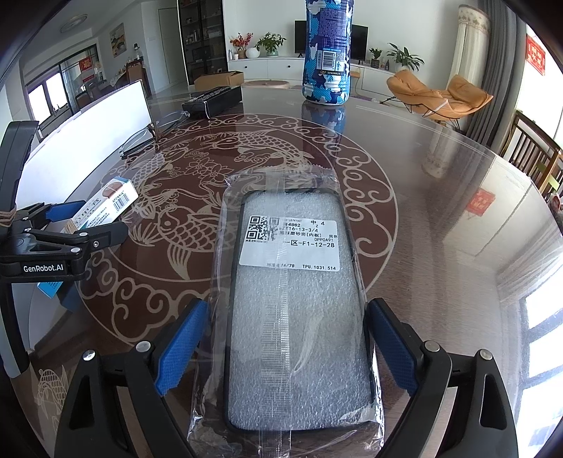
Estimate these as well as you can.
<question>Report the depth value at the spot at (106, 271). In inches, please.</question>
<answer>5 inches</answer>
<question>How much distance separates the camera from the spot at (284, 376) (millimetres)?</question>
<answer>85 millimetres</answer>
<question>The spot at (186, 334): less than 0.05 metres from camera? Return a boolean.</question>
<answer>false</answer>
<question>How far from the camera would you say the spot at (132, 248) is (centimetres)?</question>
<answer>15 centimetres</answer>
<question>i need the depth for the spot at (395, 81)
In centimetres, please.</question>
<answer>126 centimetres</answer>
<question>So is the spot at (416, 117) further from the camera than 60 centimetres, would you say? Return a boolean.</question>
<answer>false</answer>
